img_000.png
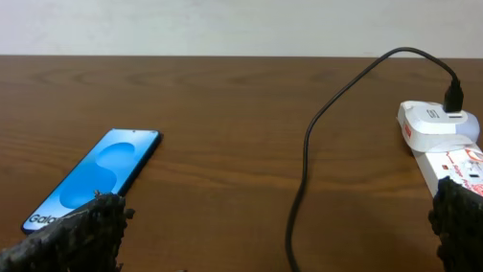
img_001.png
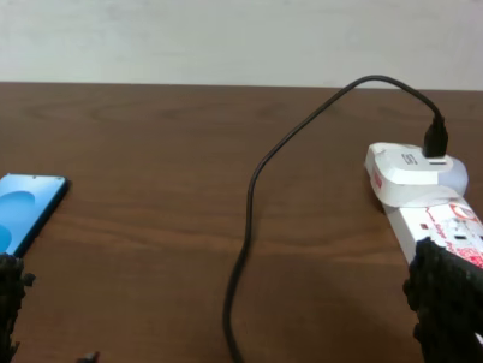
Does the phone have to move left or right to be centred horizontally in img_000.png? right
